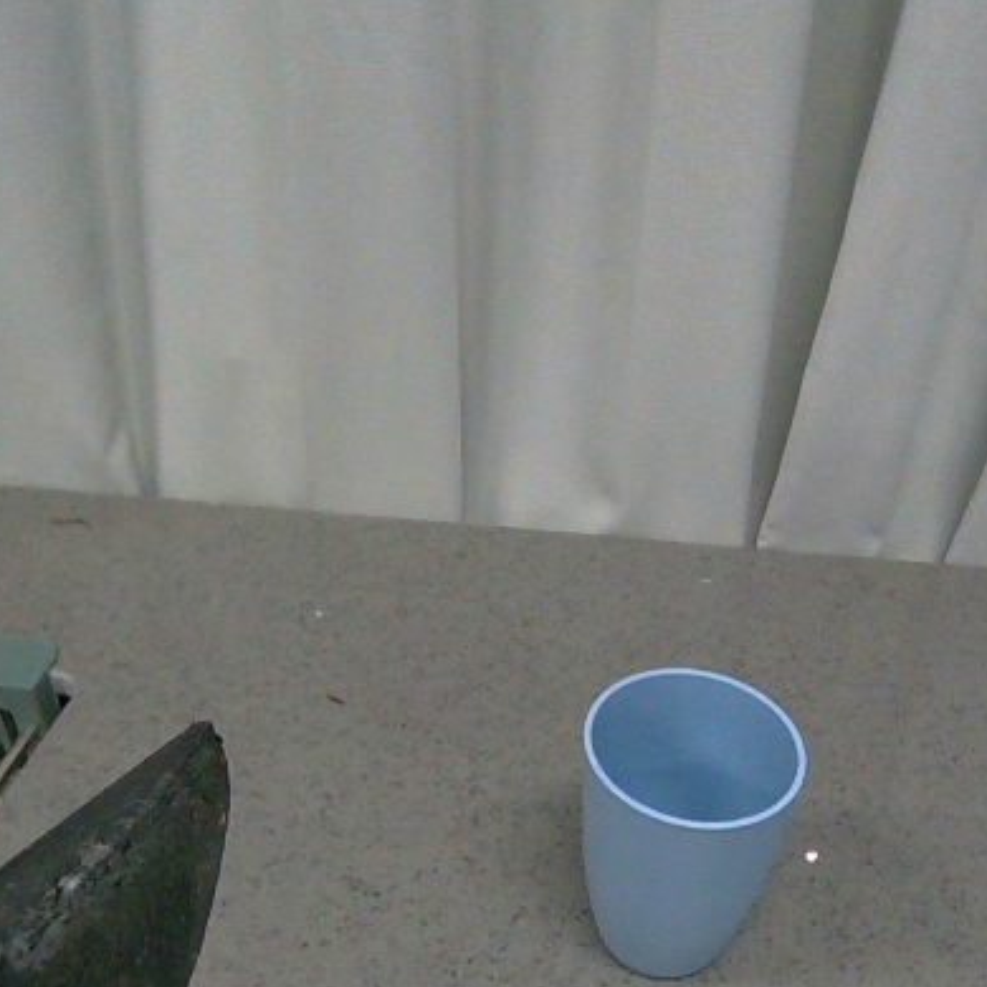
sensor-to-blue cup distance - 41.0 centimeters
the blue cup L/R of the jaws - Right
